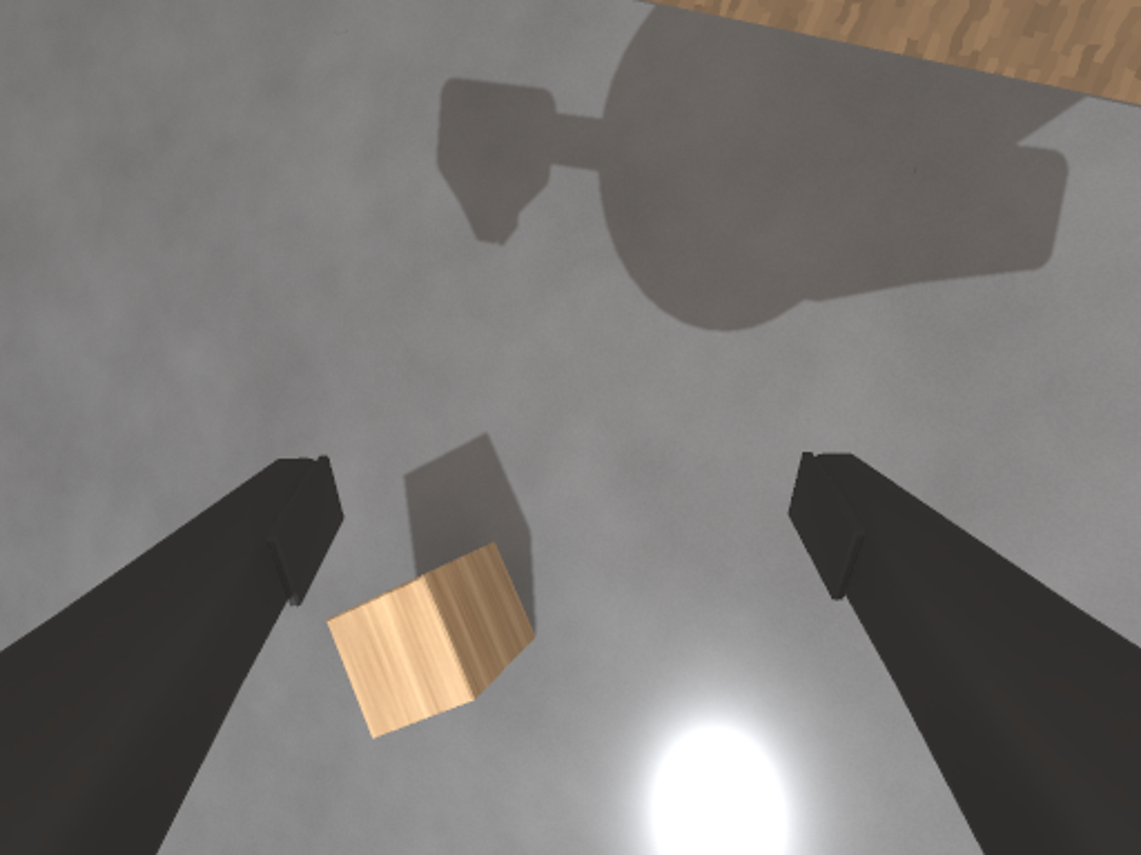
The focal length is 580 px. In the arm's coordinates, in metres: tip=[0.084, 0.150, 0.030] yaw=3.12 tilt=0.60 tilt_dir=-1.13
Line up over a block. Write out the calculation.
Block: pixel (431, 640)
Spot straight below the gripper: (639, 459)
Gap right in the image ≈ -0.044 m
Gap up in the image ≈ -0.042 m
Image right, in the arm's axes = (cos(yaw), sin(yaw)) = (cos(3.12), sin(3.12)) = (-1.000, 0.022)
Image up, in the arm's axes = (-sin(yaw), cos(yaw)) = (-0.022, -1.000)
Move = gap right * image right + gap up * image up = -0.044 * (-1.000, 0.022) + (-0.042) * (-0.022, -1.000) = (0.045, 0.041) m
New position = tip + move = (0.084, 0.150) + (0.045, 0.041) = (0.129, 0.191) m
Distance to move = sqrt(0.045^2 + 0.041^2) = 0.061 m
Lined up before the move (within 0.02 m)? 0.061 >= 0.02, so no
